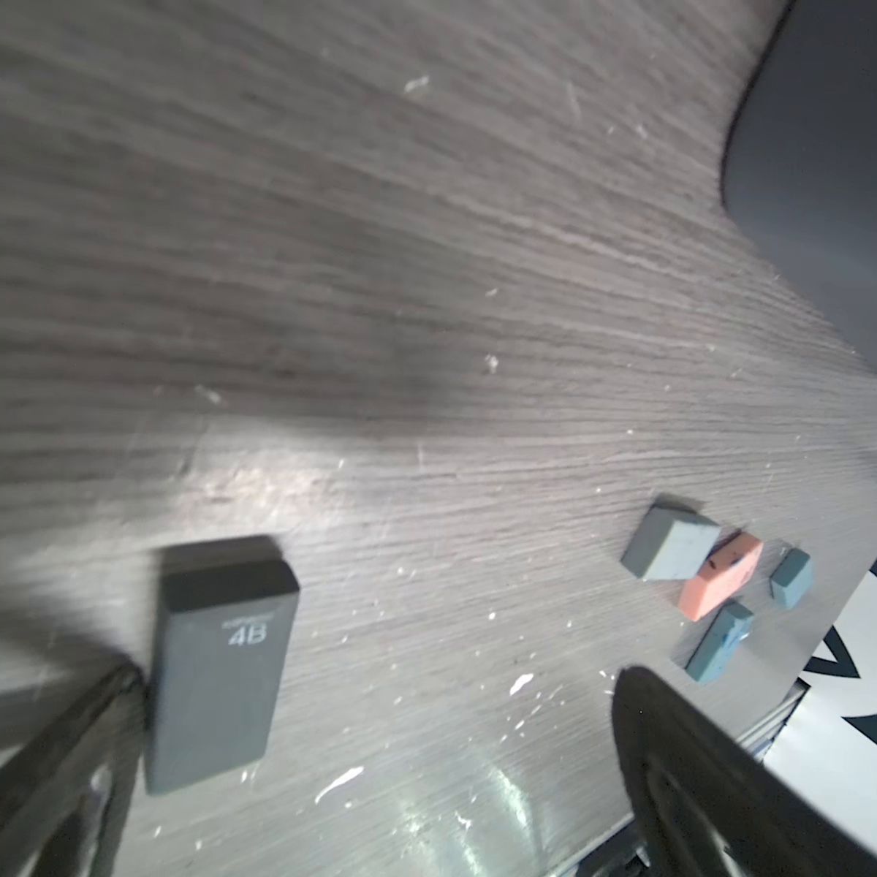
**Question:** Is the closest approach of the TCP's axis to the grey eraser at x=227, y=610 within 1.8 cm?
**Answer:** no

**Question:** Does the blue eraser at x=729, y=628 appear on the right-hand side relative to the gripper?
**Answer:** yes

**Question:** How far must the jaws travel forward to reach the level of the pink eraser at x=729, y=564? Give it in centimetres. Answer in a sentence.
**Answer:** Counting only the direction the gripper points, the pink eraser at x=729, y=564 is ahead of the jaw tips by 11.3 cm.

**Question:** To get my fingers lined up with the pink eraser at x=729, y=564, which way and how far do I move sideways? Give it in centimetres. Answer in a sentence.
**Answer:** Laterally, the pink eraser at x=729, y=564 lies away from the gripper tips by 16.7 cm right.

**Question:** How much more forward travel do the fingers need to be level with the blue eraser at x=729, y=628? Give it in centimetres. Answer in a sentence.
**Answer:** Moving straight along its axis, the tool tip reaches the level of the blue eraser at x=729, y=628 after 13.3 cm.

